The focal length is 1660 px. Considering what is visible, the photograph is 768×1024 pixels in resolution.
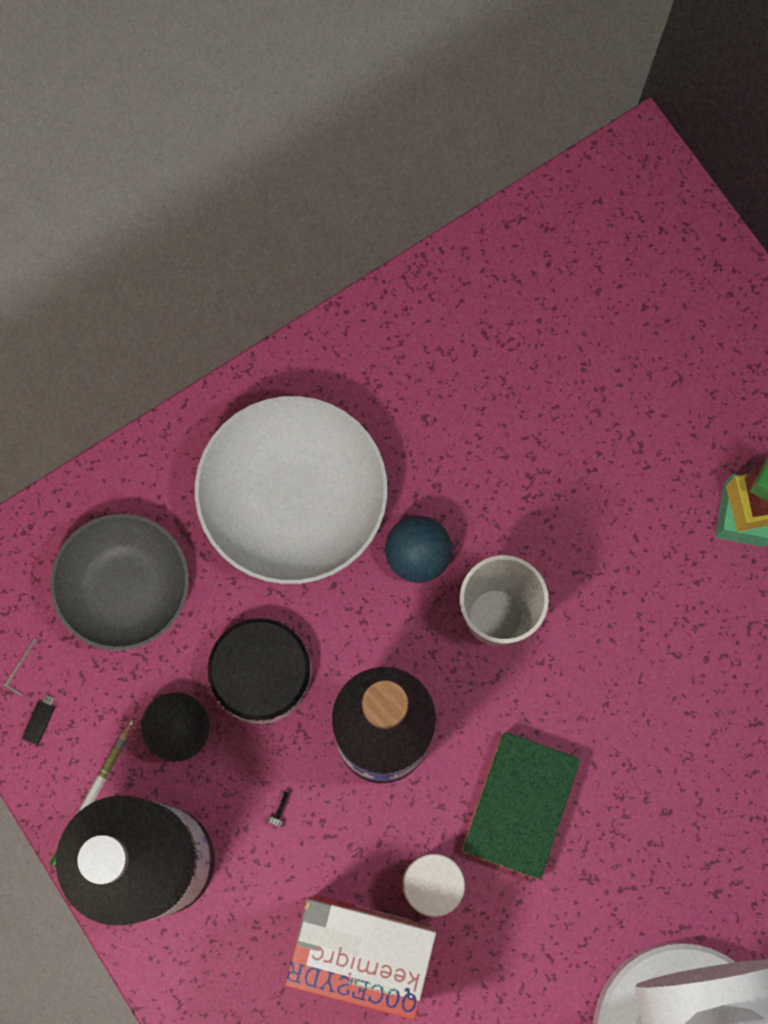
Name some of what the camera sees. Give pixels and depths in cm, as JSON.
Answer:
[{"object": "plug", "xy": [39, 720], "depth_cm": 138.7}]

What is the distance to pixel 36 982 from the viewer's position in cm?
204.5

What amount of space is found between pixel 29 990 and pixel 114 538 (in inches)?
34.30

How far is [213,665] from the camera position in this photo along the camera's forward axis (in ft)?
4.49

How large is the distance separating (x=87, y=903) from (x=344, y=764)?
0.32 m

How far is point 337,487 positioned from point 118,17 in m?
1.15

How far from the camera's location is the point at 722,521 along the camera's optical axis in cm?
140.8

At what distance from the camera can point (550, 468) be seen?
144.1cm

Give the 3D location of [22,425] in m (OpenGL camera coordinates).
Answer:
(-0.476, 0.114, -2.192)

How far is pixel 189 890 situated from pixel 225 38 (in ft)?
4.69

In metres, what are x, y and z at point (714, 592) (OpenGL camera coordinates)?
(0.282, -0.069, -1.420)

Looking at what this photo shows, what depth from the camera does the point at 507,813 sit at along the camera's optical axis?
1353mm

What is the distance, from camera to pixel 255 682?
4.482ft

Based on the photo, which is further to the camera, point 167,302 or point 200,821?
point 167,302

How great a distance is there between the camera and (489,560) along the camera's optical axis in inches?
52.20

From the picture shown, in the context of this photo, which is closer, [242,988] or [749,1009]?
[749,1009]

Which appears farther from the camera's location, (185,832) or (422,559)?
(422,559)

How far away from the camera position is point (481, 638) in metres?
1.35
